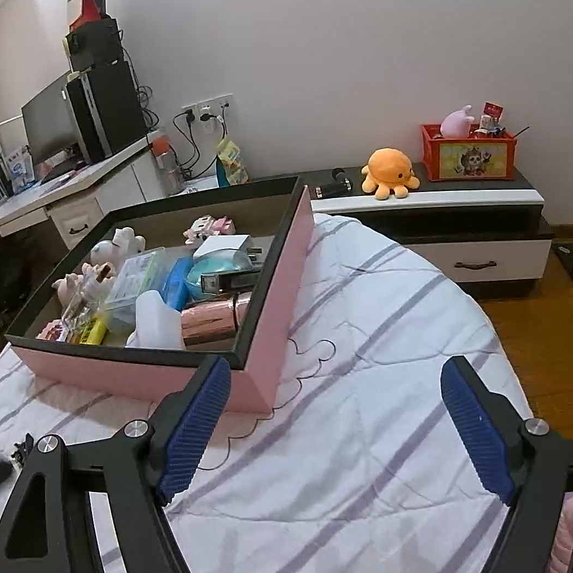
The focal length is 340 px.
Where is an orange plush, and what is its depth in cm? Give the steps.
Location: (390, 172)
Endpoints: (362, 176), (413, 170)
Apparent size = √((413 - 362)² + (176 - 170)²) = 51 px
Physical size ≈ 17.1 cm
Depth = focal length · physical size / apparent size = 340 · 17.1 / 51 = 114.0 cm
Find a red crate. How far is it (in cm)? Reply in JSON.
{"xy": [467, 156], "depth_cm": 105.1}
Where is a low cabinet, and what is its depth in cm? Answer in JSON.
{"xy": [450, 227], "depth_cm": 106.8}
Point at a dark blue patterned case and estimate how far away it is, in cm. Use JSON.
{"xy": [231, 282], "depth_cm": 26.9}
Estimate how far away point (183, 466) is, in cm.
6.8
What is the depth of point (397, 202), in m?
1.036
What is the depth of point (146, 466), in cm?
6.0
